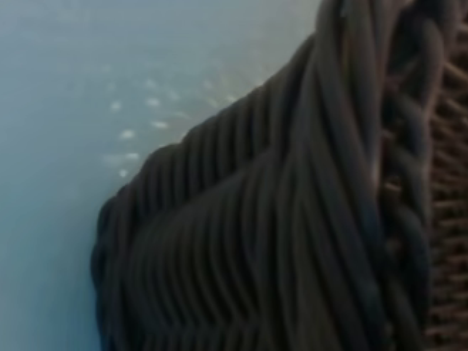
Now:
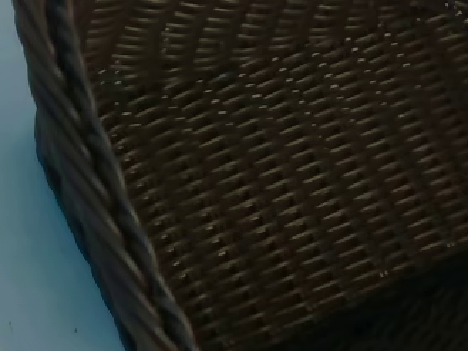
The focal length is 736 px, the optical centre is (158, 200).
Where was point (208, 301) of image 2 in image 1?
out of view
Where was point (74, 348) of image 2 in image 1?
out of view
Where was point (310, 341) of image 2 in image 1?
out of view
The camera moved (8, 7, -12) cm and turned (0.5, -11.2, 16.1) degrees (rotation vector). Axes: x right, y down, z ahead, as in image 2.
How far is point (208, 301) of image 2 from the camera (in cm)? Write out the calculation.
Match in image 1: out of view, so can't triangulate
Estimated depth ≈ 33.7 cm
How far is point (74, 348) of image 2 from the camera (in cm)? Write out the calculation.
Match in image 1: out of view, so can't triangulate
Estimated depth ≈ 33.1 cm
